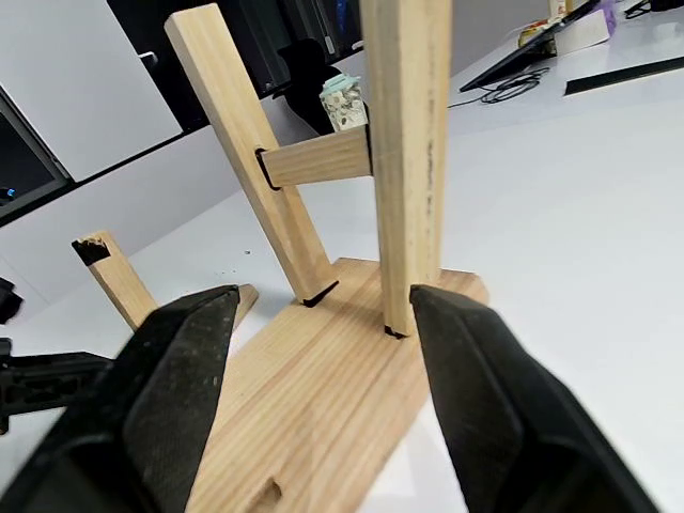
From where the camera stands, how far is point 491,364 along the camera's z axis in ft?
0.200

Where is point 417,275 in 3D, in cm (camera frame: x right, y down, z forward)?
(4.5, 0.0, 17.3)

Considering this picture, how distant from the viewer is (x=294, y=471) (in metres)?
0.152

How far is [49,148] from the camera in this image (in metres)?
1.156

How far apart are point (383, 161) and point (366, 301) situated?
115mm

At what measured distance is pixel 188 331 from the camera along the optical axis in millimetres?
73

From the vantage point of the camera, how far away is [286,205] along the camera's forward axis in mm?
248

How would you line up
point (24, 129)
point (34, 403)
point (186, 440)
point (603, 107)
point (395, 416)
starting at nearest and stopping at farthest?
1. point (186, 440)
2. point (395, 416)
3. point (34, 403)
4. point (603, 107)
5. point (24, 129)

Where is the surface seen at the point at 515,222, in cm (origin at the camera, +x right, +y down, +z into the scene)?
(15.6, -4.5, 27.8)

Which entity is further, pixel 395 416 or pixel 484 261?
pixel 484 261

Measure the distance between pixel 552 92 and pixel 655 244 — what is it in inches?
18.17

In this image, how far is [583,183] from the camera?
0.933 ft

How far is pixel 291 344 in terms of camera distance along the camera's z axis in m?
0.231

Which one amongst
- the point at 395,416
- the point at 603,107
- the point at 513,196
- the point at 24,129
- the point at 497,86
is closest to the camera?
the point at 395,416

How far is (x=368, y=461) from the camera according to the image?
149 millimetres

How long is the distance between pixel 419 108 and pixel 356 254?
216 mm

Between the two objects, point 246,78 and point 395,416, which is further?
point 246,78

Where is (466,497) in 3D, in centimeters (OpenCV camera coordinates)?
(2.9, 4.8, 7.1)

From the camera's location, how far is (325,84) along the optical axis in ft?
2.302

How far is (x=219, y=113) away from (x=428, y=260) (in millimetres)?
169

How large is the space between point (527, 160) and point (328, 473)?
1.240 feet

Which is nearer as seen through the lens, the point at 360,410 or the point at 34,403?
the point at 360,410
